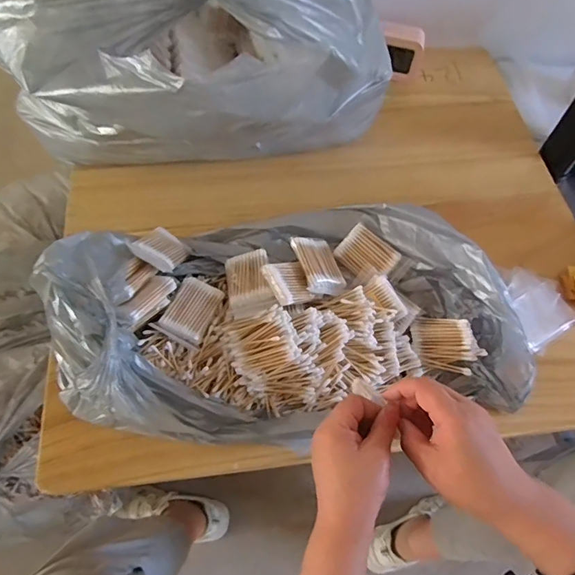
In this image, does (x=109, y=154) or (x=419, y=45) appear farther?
(x=419, y=45)

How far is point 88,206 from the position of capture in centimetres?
71.3

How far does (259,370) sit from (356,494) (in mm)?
207

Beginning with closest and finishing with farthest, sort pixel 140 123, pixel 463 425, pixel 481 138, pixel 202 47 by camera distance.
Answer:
1. pixel 463 425
2. pixel 140 123
3. pixel 202 47
4. pixel 481 138

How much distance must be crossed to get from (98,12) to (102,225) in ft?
0.90

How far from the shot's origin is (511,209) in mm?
752

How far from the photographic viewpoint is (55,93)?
53.2cm

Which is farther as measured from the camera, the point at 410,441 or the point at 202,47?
the point at 202,47

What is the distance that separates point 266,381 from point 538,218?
1.710ft

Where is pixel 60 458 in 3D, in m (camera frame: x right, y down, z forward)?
(-0.258, 0.198, 0.519)

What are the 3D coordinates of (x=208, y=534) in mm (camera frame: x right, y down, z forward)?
(-153, 488, 872)

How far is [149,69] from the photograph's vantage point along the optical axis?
0.48 m

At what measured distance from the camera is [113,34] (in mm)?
568

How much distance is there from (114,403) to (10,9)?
1.522 feet

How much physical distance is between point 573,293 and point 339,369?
0.37m

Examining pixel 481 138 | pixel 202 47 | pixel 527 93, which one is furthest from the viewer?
pixel 527 93

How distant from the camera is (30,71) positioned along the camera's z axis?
21.41 inches

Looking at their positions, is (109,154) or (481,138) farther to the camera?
(481,138)

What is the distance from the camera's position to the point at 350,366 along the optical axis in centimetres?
54.7

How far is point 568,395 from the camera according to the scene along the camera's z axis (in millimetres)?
583

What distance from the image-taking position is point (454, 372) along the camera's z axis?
1.840ft

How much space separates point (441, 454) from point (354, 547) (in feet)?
0.33

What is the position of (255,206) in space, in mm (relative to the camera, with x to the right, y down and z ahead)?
(-49, -123, 746)
